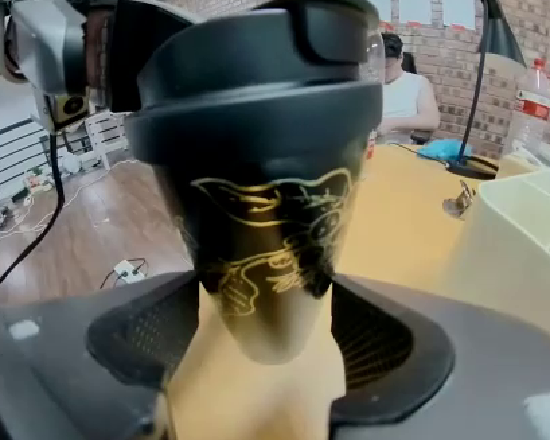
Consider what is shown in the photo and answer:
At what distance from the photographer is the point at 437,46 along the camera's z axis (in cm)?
76.6

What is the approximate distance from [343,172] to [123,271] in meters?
1.34

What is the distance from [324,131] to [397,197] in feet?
1.12

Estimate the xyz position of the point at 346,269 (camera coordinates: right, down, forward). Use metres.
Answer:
(0.078, 0.056, 0.222)

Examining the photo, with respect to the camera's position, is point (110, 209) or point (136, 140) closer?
point (136, 140)

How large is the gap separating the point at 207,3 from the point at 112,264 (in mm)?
2532

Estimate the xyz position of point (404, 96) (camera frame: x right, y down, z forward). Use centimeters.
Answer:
(68.5, -60.4, 82.7)

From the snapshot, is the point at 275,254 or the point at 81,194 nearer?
the point at 275,254

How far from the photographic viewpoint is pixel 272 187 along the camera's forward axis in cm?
5.8

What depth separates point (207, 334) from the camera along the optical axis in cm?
16.6

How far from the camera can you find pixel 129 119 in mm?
53

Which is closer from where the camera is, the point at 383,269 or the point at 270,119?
the point at 270,119

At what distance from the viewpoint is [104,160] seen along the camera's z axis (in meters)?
2.13

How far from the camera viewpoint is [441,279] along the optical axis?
0.648ft

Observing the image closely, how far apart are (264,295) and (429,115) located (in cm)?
114.3

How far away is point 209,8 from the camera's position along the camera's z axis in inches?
51.90

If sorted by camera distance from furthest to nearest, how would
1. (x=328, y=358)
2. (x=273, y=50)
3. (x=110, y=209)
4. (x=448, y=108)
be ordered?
1. (x=110, y=209)
2. (x=448, y=108)
3. (x=328, y=358)
4. (x=273, y=50)

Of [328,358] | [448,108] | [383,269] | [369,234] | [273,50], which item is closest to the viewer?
[273,50]

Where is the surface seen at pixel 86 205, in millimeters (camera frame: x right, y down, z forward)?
(-1826, -53, 1544)

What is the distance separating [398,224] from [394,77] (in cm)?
101.6

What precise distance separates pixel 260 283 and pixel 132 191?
2.19m

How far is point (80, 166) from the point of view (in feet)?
7.07

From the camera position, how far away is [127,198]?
1.65 meters
